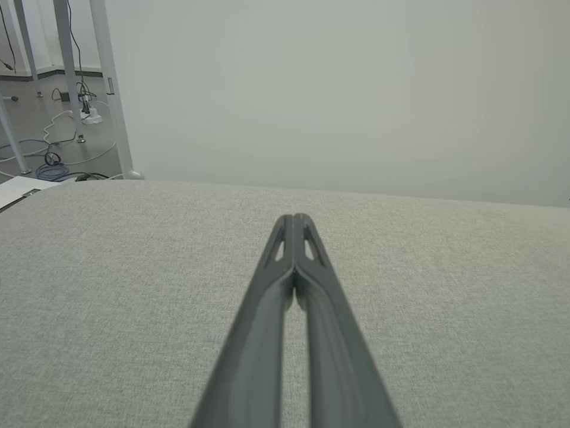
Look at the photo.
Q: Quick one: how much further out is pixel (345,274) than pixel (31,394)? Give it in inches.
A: 4.4
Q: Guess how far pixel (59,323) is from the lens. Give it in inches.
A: 9.0
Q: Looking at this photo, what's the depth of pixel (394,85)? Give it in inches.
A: 23.3
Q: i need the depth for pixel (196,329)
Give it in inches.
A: 9.3
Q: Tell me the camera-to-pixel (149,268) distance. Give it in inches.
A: 11.2
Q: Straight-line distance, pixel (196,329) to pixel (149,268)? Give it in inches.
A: 3.4
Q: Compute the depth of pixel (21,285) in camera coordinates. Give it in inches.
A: 10.2
